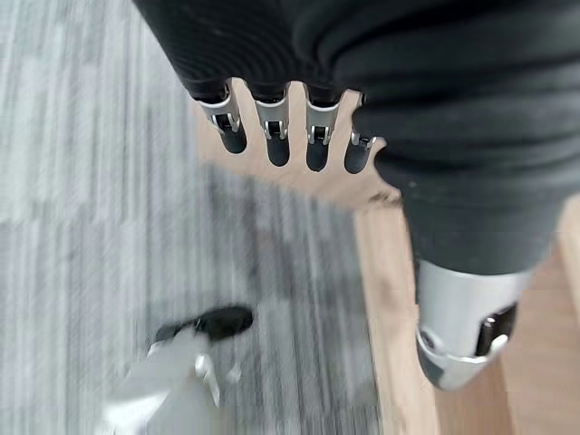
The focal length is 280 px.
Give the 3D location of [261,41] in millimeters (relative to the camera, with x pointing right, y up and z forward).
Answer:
(-8, 45, 67)

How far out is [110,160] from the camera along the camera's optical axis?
1.929 feet

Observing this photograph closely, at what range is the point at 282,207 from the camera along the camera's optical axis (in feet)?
2.27

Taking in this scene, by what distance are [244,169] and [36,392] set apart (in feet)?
1.79

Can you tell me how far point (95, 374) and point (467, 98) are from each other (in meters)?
0.66

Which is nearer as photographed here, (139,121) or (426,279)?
(426,279)

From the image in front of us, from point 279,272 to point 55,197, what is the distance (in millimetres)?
464

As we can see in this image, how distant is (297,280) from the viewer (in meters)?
0.67

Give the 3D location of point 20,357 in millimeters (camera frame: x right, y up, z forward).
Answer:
(-464, -210, 472)

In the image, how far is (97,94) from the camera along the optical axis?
61.0 cm

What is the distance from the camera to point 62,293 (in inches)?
20.18

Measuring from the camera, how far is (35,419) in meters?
0.46

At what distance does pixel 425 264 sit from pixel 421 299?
1.5 cm

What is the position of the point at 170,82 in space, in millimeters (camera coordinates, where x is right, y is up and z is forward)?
(-294, 354, 670)

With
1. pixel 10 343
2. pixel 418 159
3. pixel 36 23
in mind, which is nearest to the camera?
pixel 418 159

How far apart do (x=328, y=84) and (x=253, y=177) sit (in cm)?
60.4

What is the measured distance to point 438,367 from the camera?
0.285ft

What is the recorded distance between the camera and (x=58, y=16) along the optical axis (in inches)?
24.41

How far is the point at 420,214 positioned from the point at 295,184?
1.936 ft

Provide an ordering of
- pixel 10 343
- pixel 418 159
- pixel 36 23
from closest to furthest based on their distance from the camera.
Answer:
pixel 418 159 → pixel 10 343 → pixel 36 23

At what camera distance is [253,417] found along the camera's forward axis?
22.52 inches

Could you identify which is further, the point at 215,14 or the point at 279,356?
the point at 279,356
